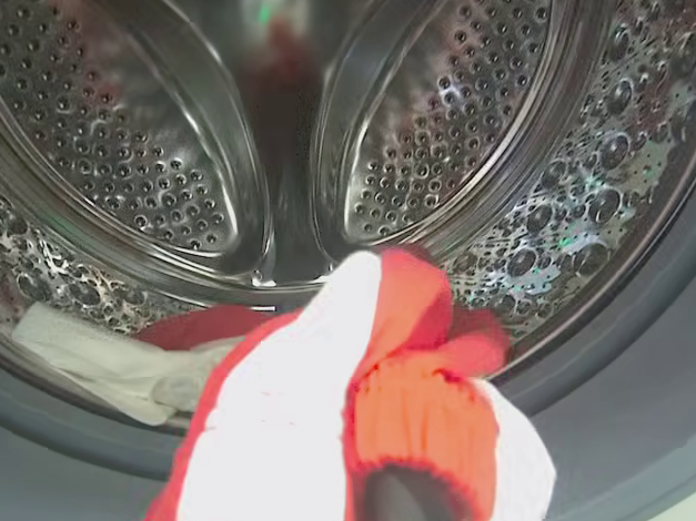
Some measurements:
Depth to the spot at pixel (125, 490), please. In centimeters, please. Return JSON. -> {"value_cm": 18.6}
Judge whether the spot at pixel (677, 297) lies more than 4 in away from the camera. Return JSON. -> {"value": true}
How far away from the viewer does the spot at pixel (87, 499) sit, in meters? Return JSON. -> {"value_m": 0.176}
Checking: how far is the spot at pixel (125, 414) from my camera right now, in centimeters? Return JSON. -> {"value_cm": 19.9}
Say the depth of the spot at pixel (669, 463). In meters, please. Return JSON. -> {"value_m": 0.161}
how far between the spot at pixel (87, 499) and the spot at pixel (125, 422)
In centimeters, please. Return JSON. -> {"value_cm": 2.9}
